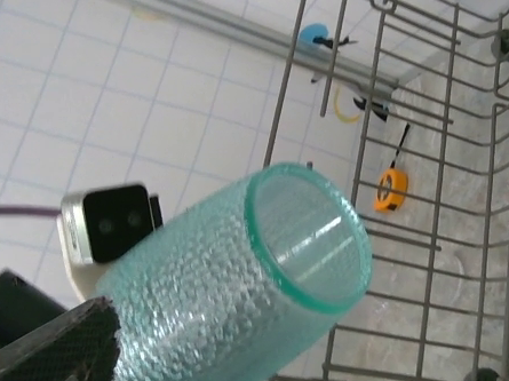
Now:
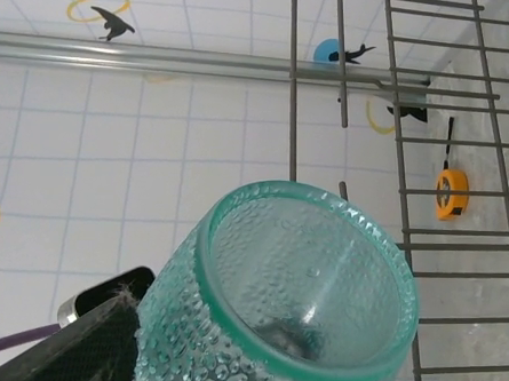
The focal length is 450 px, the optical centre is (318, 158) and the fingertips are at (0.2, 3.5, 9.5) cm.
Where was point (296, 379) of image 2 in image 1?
[293, 297]
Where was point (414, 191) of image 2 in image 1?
[364, 183]
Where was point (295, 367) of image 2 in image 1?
[295, 289]
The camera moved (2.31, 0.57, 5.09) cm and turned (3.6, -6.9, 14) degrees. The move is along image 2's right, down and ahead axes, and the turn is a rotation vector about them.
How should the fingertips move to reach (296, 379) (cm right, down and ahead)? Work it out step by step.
Match in image 1: (293, 297)
Lens distortion: small
With the camera's turn undone = (293, 297) rotated by (-3.6, 6.9, -14) degrees = (386, 324)
Disparity in x = 386 - 296 = 90 px
Pixels from centre = 386 - 318 = 68 px
Depth = (focal length · move right - pixels from centre · move ahead) / disparity = (450 · 2.31 - 68 · 5.09) / 90 = (1039.5 - 346.12) / 90 = 693.38 / 90 = 7.7 cm
Right of the camera = (x - centre x) · depth / focal length = (296 - 318) · 7.7 / 450 = -0.4 cm
Down from the camera = (y - centre y) · depth / focal length = (379 - 158) · 7.7 / 450 = 3.8 cm
Offset = (right, down, depth) - fingertips = (-0.4, 3.8, 7.7) - (0.2, 3.5, 9.5) = (-0.6, 0.3, -1.8) cm
Would the fingertips close on that exact spot? yes
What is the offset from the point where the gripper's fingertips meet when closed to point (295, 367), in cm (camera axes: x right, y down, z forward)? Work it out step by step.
Match in image 1: (295, 289)
Lens distortion: small
With the camera's turn undone = (295, 289) rotated by (-3.6, 6.9, -14) degrees = (386, 316)
Disparity in x = 386 - 295 = 91 px
Pixels from centre = 386 - 318 = 68 px
Depth = (focal length · move right - pixels from centre · move ahead) / disparity = (450 · 2.31 - 68 · 5.09) / 91 = (1039.5 - 346.12) / 91 = 693.38 / 91 = 7.6 cm
Right of the camera = (x - centre x) · depth / focal length = (295 - 318) · 7.6 / 450 = -0.4 cm
Down from the camera = (y - centre y) · depth / focal length = (367 - 158) · 7.6 / 450 = 3.5 cm
Offset = (right, down, depth) - fingertips = (-0.4, 3.5, 7.6) - (0.2, 3.5, 9.5) = (-0.6, 0.0, -1.9) cm
Would the fingertips close on that exact spot? yes
